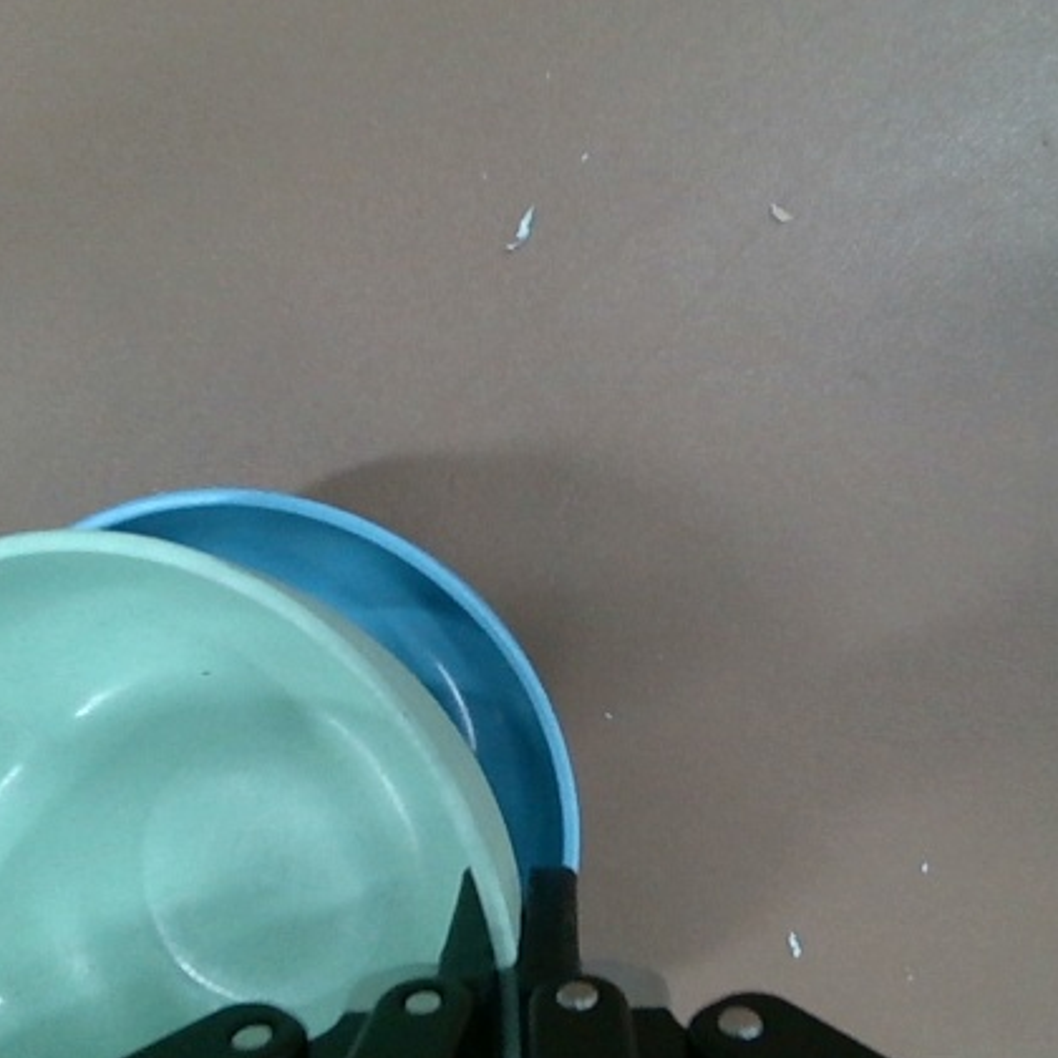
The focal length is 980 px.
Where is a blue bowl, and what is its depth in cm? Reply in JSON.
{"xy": [323, 550], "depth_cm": 19.0}
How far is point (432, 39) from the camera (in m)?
0.215
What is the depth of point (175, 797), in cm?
18.5
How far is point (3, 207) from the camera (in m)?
0.229
